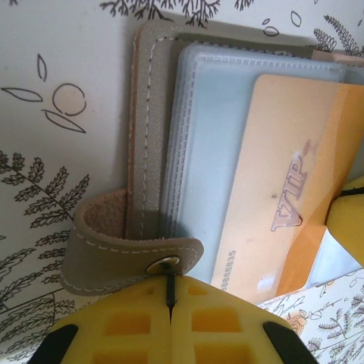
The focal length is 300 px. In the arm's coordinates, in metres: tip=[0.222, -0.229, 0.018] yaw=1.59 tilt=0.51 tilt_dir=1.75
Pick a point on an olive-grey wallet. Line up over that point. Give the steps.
Olive-grey wallet: at (145, 99)
Going straight down, the gripper lands at: (159, 278)
Error right in the image ≈ -0.005 m
Error up in the image ≈ 0.059 m
Image right, in the arm's axes = (cos(yaw), sin(yaw)) = (cos(1.59), sin(1.59)) = (-0.019, 1.000)
Image up, in the arm's axes = (-sin(yaw), cos(yaw)) = (-1.000, -0.019)
Move = error right · image right + error up · image up = -0.005 · (-0.019, 1.000) + 0.059 · (-1.000, -0.019) = (-0.059, -0.006) m
Target = tip + move = (0.222, -0.229) + (-0.059, -0.006) = (0.163, -0.235) m
Distance to move = √((-0.059)² + (-0.006)²) = 0.059 m
Lined up before the move (within 0.02 m)? 0.059 ≥ 0.02, so no
